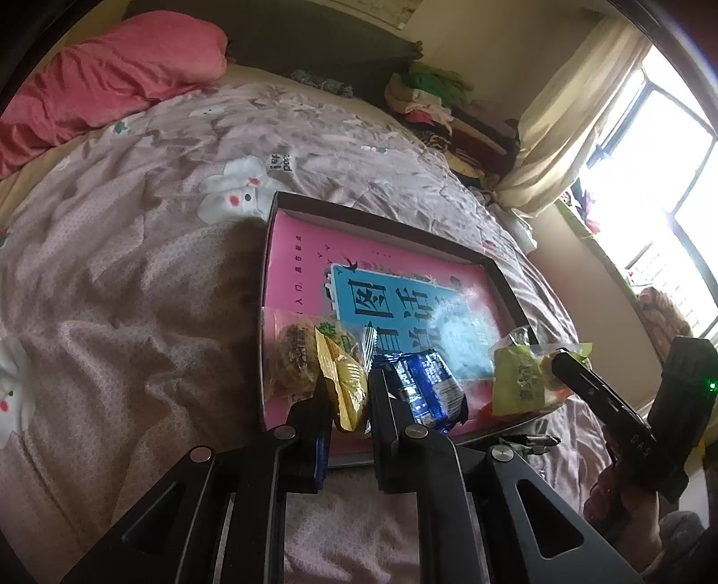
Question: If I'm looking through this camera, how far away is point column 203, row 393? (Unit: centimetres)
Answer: 13.0 centimetres

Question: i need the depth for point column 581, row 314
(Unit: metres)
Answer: 1.241 metres

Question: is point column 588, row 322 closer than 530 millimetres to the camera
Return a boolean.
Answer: false

